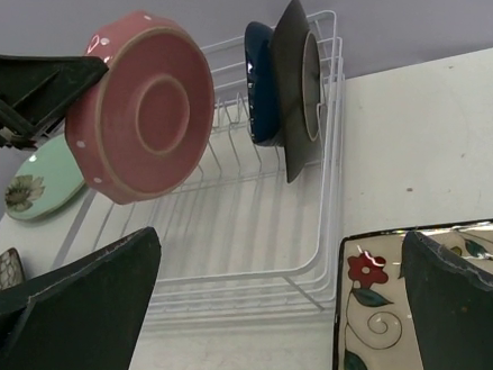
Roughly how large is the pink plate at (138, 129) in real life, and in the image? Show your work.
True size ≈ 18.2 cm
Edge pixels: (114, 201), (170, 20)
Size in pixels = √((170 − 114)² + (201 − 20)²) = 189 px
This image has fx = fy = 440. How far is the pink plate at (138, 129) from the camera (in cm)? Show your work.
Distance from the camera = focal length × true size / size in pixels = 440 × 18.2 / 189 = 42.4 cm
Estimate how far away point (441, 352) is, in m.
0.112
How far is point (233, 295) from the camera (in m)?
0.506
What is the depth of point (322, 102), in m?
0.557
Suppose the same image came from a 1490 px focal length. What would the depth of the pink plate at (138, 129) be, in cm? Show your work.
Distance from the camera = focal length × true size / size in pixels = 1490 × 18.2 / 189 = 143.5 cm
